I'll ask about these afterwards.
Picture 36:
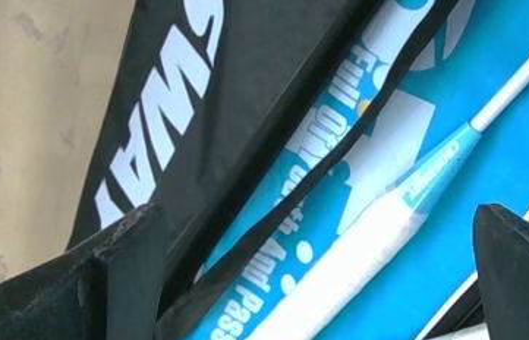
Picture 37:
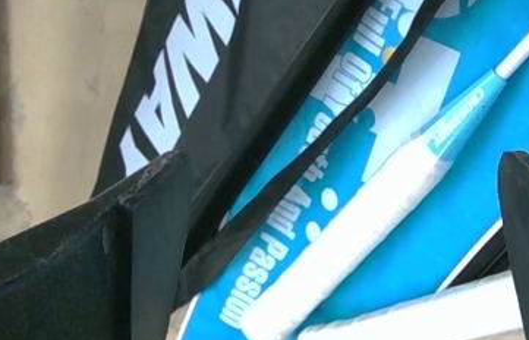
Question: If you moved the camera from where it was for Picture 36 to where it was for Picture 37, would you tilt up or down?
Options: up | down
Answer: down

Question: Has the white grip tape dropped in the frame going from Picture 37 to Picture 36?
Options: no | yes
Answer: yes

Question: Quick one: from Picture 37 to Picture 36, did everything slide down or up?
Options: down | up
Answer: down

